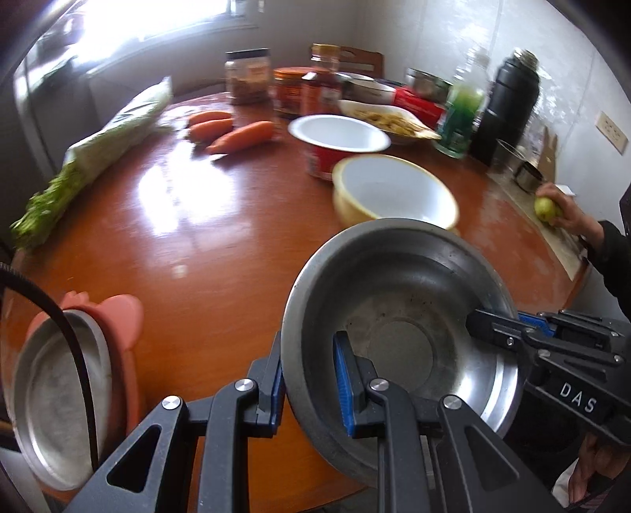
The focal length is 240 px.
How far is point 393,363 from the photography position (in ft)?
0.45

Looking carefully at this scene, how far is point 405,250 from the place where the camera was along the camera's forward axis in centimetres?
14.3

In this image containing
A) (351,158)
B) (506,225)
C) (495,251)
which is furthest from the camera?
(506,225)

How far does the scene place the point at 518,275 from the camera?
212 millimetres

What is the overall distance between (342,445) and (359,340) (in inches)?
2.79

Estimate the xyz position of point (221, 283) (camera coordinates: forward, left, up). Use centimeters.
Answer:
(17.9, 7.1, -0.6)

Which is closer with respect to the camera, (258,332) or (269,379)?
(269,379)

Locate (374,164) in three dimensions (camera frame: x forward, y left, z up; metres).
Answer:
(0.219, -0.062, 0.112)

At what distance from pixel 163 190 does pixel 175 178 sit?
0.02 metres

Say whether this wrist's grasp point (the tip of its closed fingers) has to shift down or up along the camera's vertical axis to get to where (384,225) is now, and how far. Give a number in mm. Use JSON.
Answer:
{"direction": "up", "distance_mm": 63}

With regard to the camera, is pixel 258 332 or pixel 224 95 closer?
pixel 258 332

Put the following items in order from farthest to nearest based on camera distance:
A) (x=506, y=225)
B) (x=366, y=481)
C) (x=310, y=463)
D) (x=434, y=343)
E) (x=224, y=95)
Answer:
1. (x=224, y=95)
2. (x=506, y=225)
3. (x=434, y=343)
4. (x=310, y=463)
5. (x=366, y=481)

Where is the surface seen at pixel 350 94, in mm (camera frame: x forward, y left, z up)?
(458, -89, 435)

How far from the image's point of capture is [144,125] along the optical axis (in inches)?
11.95

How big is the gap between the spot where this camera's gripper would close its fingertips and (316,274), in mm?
40

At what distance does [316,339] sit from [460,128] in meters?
0.42

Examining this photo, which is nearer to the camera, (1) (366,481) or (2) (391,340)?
(1) (366,481)

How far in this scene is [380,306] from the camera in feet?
0.49

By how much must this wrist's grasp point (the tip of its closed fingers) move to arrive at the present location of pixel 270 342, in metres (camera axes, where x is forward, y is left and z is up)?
(0.027, 0.029, -0.010)

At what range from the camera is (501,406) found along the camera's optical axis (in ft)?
0.31

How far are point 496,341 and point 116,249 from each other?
1.084 ft

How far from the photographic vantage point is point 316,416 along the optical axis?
0.08 meters

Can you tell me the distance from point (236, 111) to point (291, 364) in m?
0.52

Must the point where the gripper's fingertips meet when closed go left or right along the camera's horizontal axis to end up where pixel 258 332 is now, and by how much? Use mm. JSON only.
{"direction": "left", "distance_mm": 37}

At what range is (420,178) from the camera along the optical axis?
0.22 meters

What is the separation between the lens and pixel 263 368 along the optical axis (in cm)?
9.2

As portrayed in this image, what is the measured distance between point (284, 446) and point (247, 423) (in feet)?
0.26
